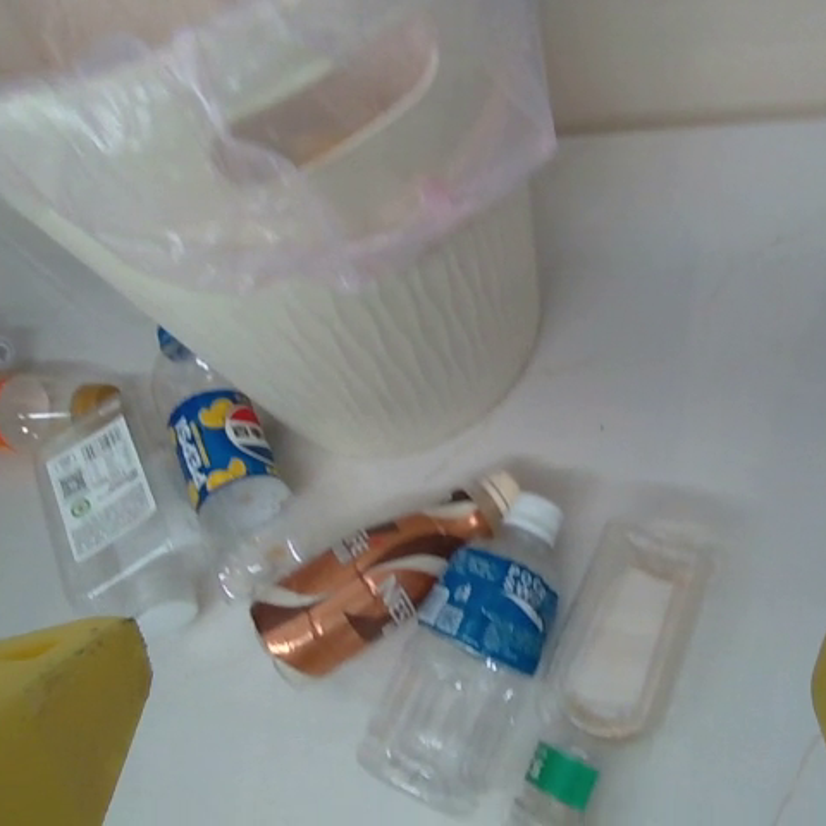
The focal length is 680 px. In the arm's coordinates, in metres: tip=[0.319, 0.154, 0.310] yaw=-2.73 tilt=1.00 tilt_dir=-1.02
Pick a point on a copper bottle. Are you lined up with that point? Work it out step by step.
Copper bottle: pixel (362, 585)
Where the gripper would land if lowered vertically: (597, 759)
Offset right in the image ~ -0.113 m
Offset up in the image ~ 0.079 m
Image right, in the arm's axes = (cos(yaw), sin(yaw)) = (cos(-2.73), sin(-2.73)) = (-0.916, -0.400)
Image up, in the arm's axes = (-sin(yaw), cos(yaw)) = (0.400, -0.916)
Move = offset right * image right + offset up * image up = -0.113 * (-0.916, -0.400) + 0.079 * (0.400, -0.916) = (0.135, -0.027) m
Target = tip + move = (0.319, 0.154) + (0.135, -0.027) = (0.454, 0.127) m
Distance to move = sqrt(0.135**2 + (-0.027)**2) = 0.138 m
Lined up (within 0.02 m)? 0.138 >= 0.02, so no
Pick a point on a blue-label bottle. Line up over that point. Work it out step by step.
Blue-label bottle: pixel (482, 637)
Where the gripper would land if lowered vertically: (597, 759)
Offset right in the image ~ -0.047 m
Offset up in the image ~ 0.050 m
Image right, in the arm's axes = (cos(yaw), sin(yaw)) = (cos(-2.73), sin(-2.73)) = (-0.916, -0.400)
Image up, in the arm's axes = (-sin(yaw), cos(yaw)) = (0.400, -0.916)
Move = offset right * image right + offset up * image up = -0.047 * (-0.916, -0.400) + 0.050 * (0.400, -0.916) = (0.063, -0.027) m
Target = tip + move = (0.319, 0.154) + (0.063, -0.027) = (0.382, 0.127) m
Distance to move = sqrt(0.063**2 + (-0.027)**2) = 0.069 m
Lined up before the move (within 0.02 m)? 0.069 >= 0.02, so no
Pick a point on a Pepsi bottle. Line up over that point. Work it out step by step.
Pepsi bottle: pixel (219, 451)
Where the gripper would land if lowered vertically: (597, 759)
Offset right in the image ~ -0.212 m
Offset up in the image ~ 0.166 m
Image right, in the arm's axes = (cos(yaw), sin(yaw)) = (cos(-2.73), sin(-2.73)) = (-0.916, -0.400)
Image up, in the arm's axes = (-sin(yaw), cos(yaw)) = (0.400, -0.916)
Move = offset right * image right + offset up * image up = -0.212 * (-0.916, -0.400) + 0.166 * (0.400, -0.916) = (0.261, -0.067) m
Target = tip + move = (0.319, 0.154) + (0.261, -0.067) = (0.580, 0.087) m
Distance to move = sqrt(0.261**2 + (-0.067)**2) = 0.269 m
Lined up before the move (within 0.02 m)? 0.269 >= 0.02, so no
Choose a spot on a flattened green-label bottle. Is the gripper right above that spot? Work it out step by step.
Flattened green-label bottle: pixel (561, 778)
Where the gripper would land if lowered vertically: (597, 759)
Offset right in the image ~ -0.013 m
Offset up in the image ~ -0.011 m
Image right, in the arm's axes = (cos(yaw), sin(yaw)) = (cos(-2.73), sin(-2.73)) = (-0.916, -0.400)
Image up, in the arm's axes = (-sin(yaw), cos(yaw)) = (0.400, -0.916)
Move = offset right * image right + offset up * image up = -0.013 * (-0.916, -0.400) + (-0.011) * (0.400, -0.916) = (0.008, 0.015) m
Target = tip + move = (0.319, 0.154) + (0.008, 0.015) = (0.327, 0.169) m
Distance to move = sqrt(0.008**2 + 0.015**2) = 0.017 m
Lined up (within 0.02 m)? 0.017 < 0.02, so yes
